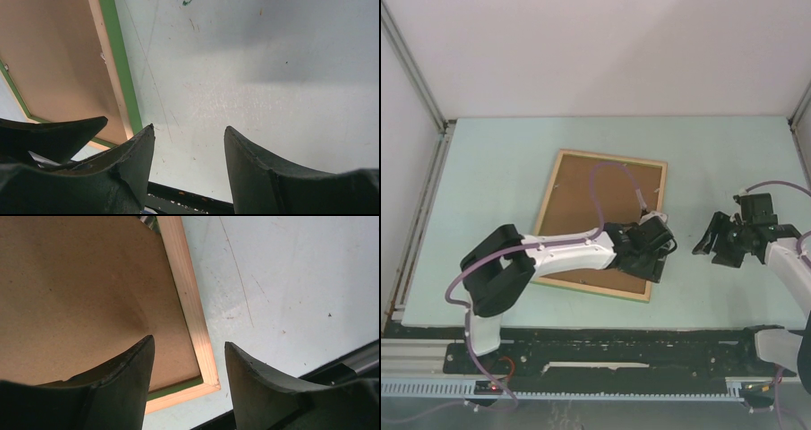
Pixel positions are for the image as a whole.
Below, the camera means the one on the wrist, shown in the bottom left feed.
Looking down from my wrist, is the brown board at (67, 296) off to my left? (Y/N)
Y.
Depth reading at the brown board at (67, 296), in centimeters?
Approximately 14.0 cm.
